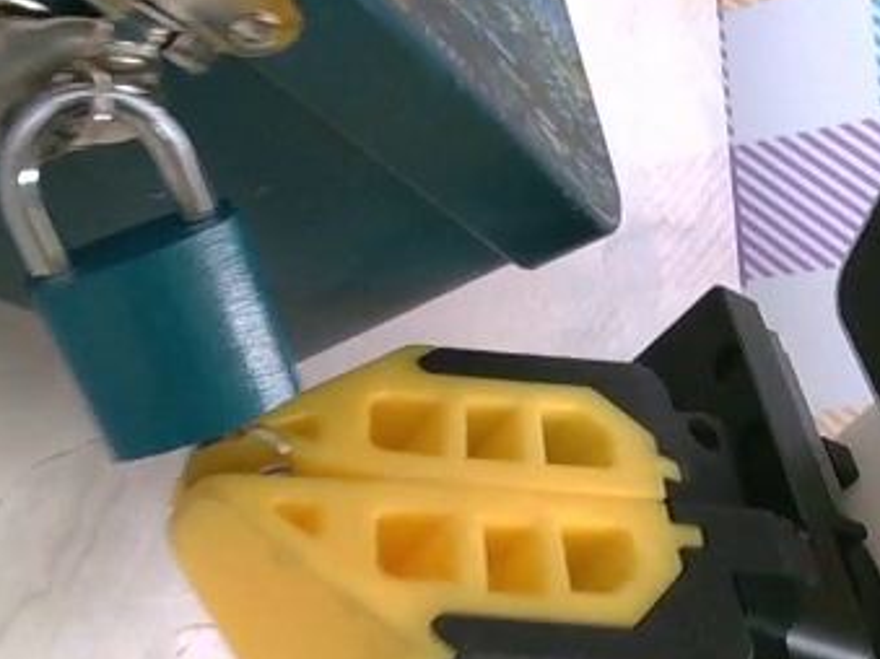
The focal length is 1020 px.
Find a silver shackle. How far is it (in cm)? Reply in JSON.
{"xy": [24, 208], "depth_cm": 10.9}
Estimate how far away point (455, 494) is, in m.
0.13
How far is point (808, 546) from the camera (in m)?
0.14
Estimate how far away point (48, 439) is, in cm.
19.4
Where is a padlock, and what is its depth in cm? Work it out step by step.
Location: (162, 323)
Opposite edges: (51, 89), (224, 435)
Span in pixels = sqrt((224 - 51)^2 + (435 - 89)^2) = 387 px
Physical span ≈ 4.2 cm
Distance = focal length * physical span / span in pixels = 1020 * 4.2 / 387 = 11.1 cm
